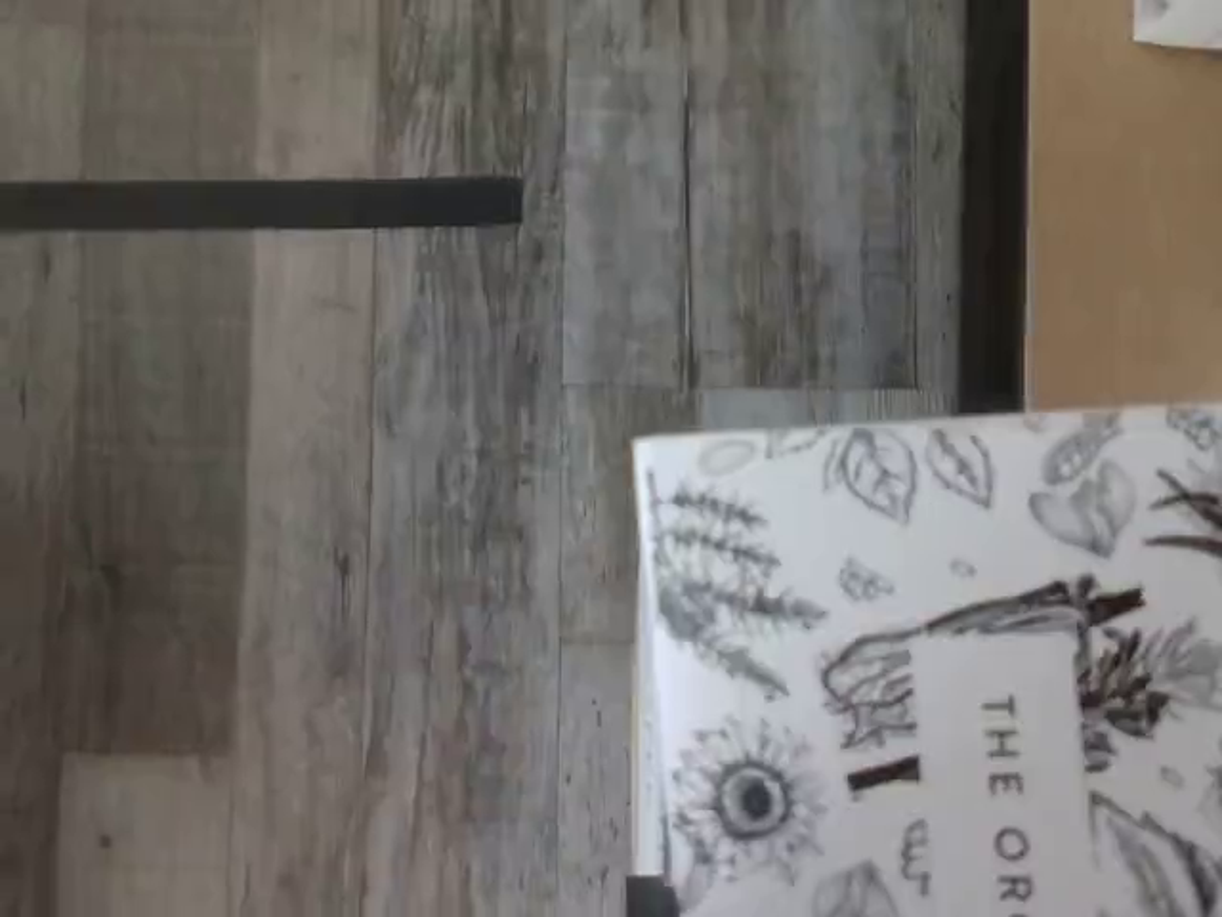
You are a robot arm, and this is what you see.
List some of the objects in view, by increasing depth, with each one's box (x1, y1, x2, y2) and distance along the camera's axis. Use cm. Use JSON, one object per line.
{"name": "black strip", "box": [959, 0, 1027, 413], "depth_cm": 42.4}
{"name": "black strip", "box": [0, 178, 523, 231], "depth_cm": 44.1}

